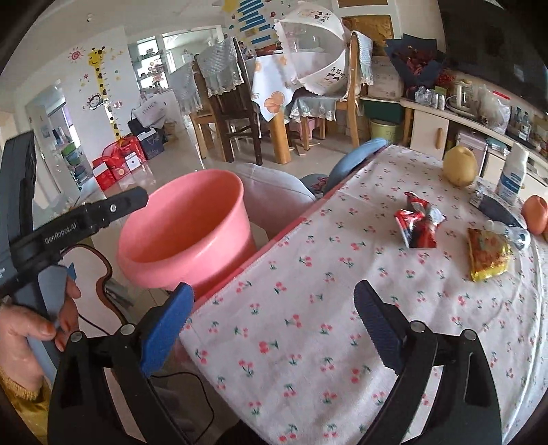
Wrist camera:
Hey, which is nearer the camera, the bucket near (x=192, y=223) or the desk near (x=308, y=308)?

The desk

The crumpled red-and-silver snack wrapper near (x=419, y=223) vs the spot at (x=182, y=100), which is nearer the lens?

The crumpled red-and-silver snack wrapper near (x=419, y=223)

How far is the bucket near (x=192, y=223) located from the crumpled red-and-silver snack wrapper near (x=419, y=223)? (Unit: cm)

Roughly 37 cm

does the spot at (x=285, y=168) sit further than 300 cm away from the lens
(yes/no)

No

